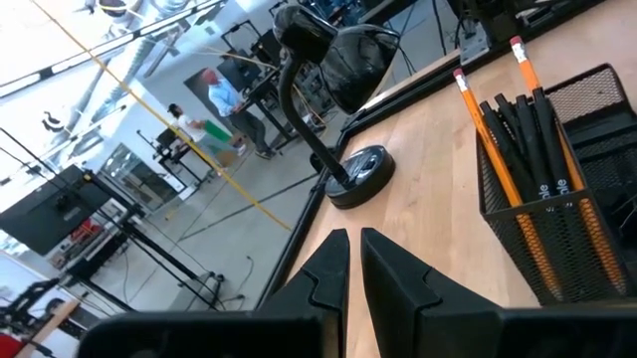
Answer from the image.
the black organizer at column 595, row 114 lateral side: right
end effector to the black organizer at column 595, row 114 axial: 8.6 inches
